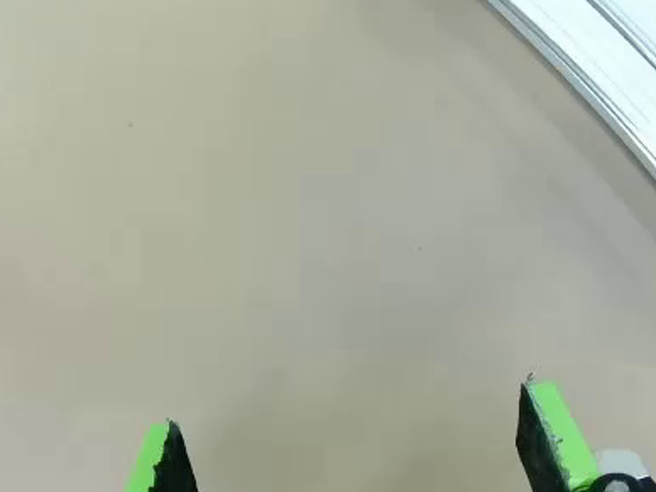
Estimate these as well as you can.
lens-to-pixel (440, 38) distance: 25.1 cm
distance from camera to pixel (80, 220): 27.1 cm
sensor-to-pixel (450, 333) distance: 23.9 cm
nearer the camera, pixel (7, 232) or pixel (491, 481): Pixel (491, 481)
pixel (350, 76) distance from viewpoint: 25.6 cm
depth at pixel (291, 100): 25.9 cm
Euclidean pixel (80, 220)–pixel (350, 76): 14.0 cm
